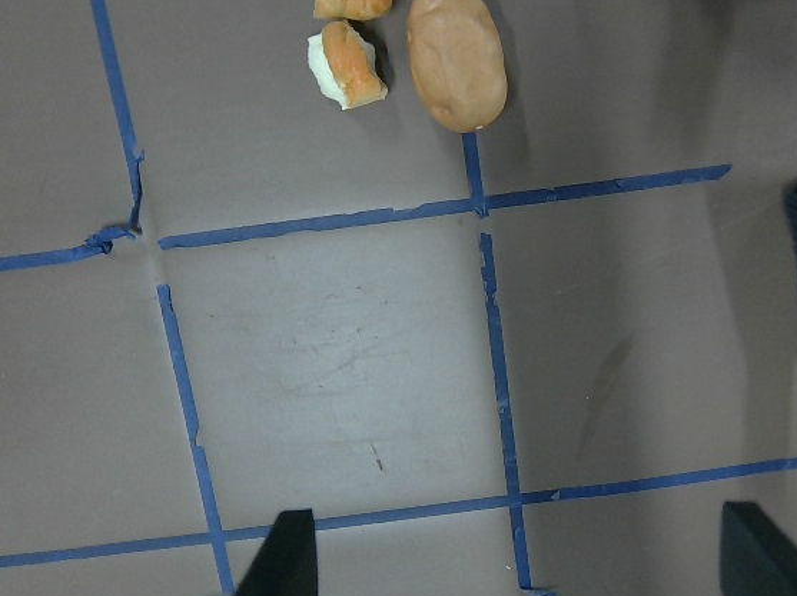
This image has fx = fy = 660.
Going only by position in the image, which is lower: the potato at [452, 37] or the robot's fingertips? In the image, the robot's fingertips appear lower than the potato at [452, 37].
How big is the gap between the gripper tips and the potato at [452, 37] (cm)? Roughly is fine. The fingertips are 32 cm from the potato at [452, 37].
